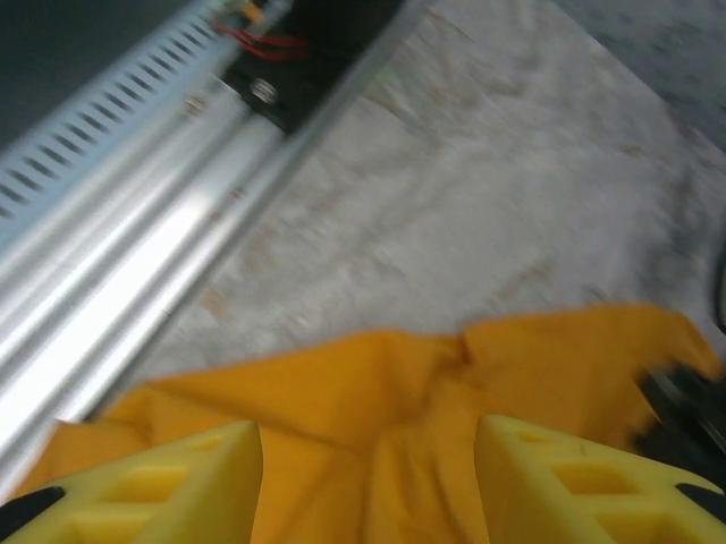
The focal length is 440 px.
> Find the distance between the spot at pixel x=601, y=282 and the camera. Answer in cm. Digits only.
40.0
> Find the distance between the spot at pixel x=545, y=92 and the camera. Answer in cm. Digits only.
45.0
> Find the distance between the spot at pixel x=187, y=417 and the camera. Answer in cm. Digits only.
23.1
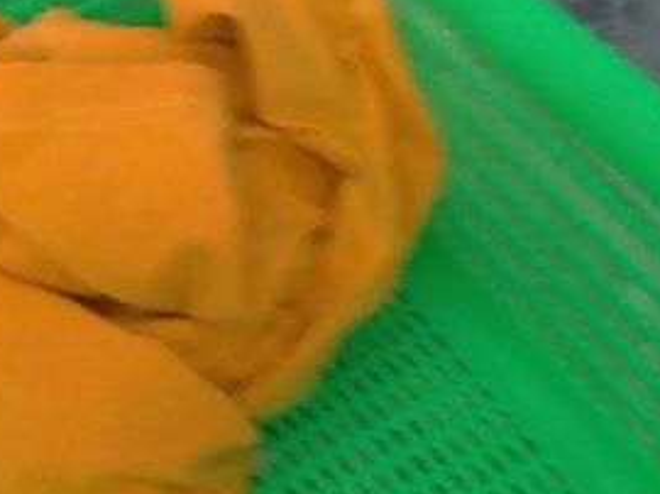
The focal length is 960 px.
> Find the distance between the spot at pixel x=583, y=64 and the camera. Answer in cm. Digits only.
27.5
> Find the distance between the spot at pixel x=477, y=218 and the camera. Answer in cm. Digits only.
33.0
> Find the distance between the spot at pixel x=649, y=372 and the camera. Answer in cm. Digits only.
28.2
